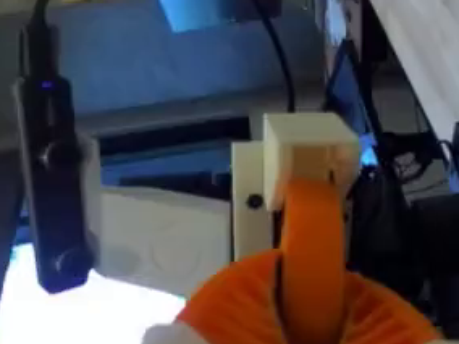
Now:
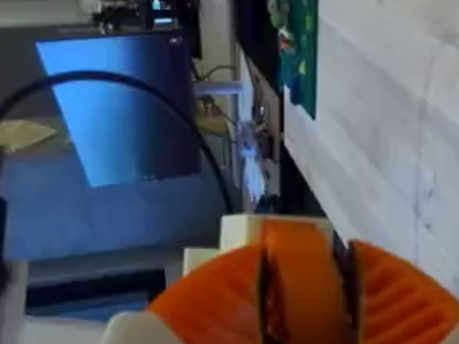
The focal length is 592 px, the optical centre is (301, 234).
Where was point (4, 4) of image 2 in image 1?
out of view
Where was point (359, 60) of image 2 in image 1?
out of view
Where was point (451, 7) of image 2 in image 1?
out of view
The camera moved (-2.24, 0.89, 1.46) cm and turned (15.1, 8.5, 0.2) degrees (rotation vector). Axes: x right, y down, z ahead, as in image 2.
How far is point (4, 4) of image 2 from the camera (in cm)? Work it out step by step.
Match in image 1: out of view, so can't triangulate
Estimated depth ≈ 449.6 cm
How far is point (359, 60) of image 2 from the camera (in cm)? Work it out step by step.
Match in image 1: out of view, so can't triangulate
Estimated depth ≈ 58.1 cm
